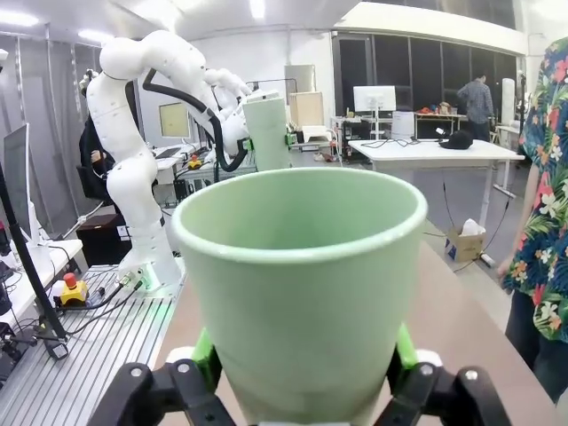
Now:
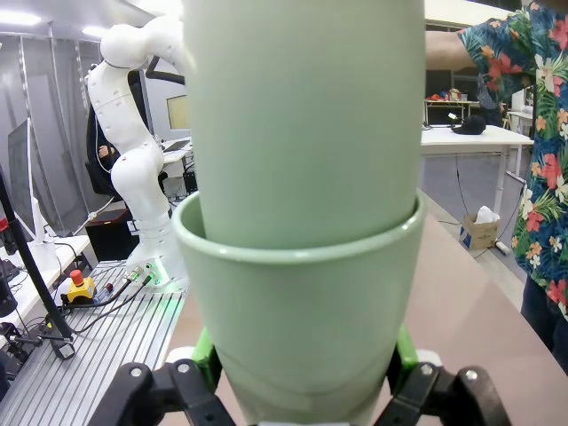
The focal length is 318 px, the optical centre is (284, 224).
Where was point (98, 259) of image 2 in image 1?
[89, 263]
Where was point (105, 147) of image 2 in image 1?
[97, 152]
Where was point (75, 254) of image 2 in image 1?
[69, 257]
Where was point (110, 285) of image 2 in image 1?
[102, 289]
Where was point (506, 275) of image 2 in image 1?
[491, 287]
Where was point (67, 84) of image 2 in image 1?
[61, 87]
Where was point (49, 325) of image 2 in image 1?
[42, 325]
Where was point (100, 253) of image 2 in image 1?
[90, 257]
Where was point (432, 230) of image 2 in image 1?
hidden
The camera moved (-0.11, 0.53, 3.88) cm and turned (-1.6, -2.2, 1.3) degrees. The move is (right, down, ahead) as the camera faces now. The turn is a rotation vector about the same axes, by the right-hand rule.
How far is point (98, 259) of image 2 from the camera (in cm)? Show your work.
Match in image 1: (89, 263)
Lens distortion: too large to triangulate
Depth ≈ 223.6 cm
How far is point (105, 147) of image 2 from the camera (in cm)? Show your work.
Match in image 1: (97, 152)
Lens distortion: too large to triangulate
Depth ≈ 240.9 cm
